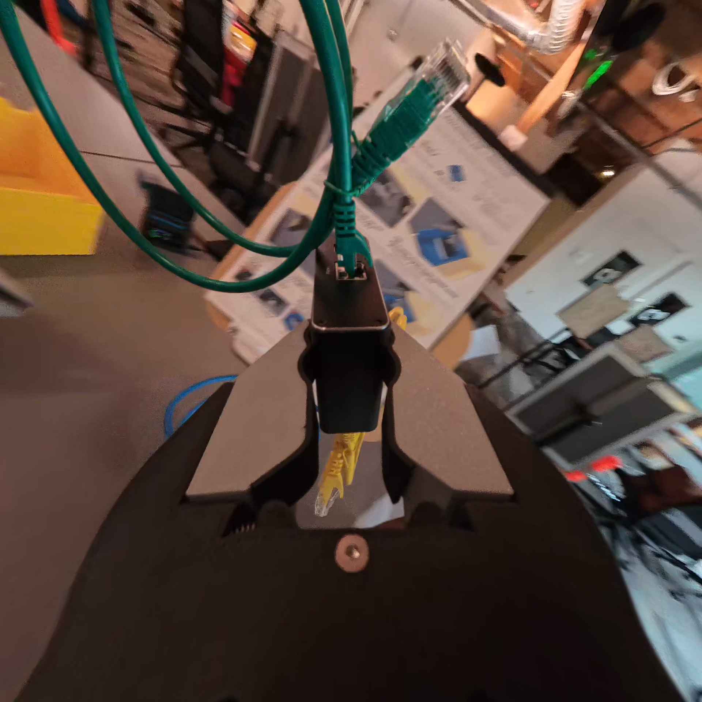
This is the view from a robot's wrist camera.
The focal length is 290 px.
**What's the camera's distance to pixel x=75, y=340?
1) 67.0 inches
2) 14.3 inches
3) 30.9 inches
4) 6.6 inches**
2

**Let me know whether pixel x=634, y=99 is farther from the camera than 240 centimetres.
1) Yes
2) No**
1

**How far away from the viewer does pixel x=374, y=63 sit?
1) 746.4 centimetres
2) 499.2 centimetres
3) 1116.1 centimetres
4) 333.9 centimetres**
2

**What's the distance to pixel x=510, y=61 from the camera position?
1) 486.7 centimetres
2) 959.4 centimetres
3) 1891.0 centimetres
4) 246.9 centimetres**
1

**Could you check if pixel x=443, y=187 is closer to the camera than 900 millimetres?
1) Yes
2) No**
1

